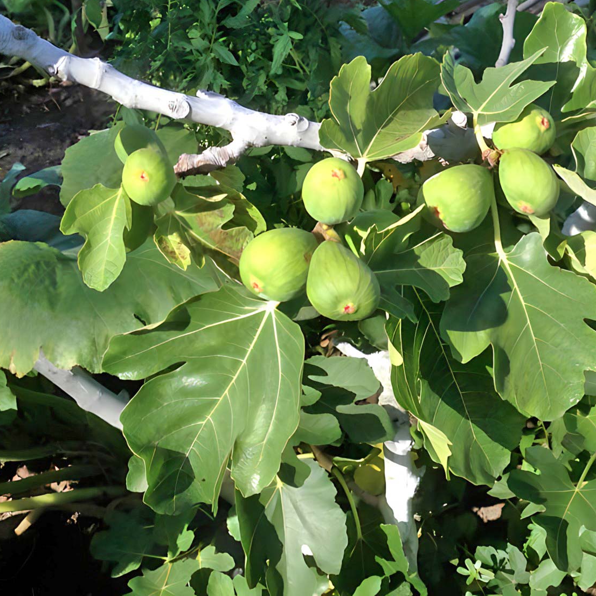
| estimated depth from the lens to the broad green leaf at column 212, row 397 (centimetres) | 57.0 |
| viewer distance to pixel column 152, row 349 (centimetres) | 56.5 |
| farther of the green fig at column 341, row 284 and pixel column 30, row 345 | pixel column 30, row 345 |
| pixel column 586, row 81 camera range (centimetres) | 62.3 |
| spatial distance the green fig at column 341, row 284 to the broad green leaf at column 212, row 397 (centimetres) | 12.4 |
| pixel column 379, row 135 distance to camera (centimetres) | 58.2 |
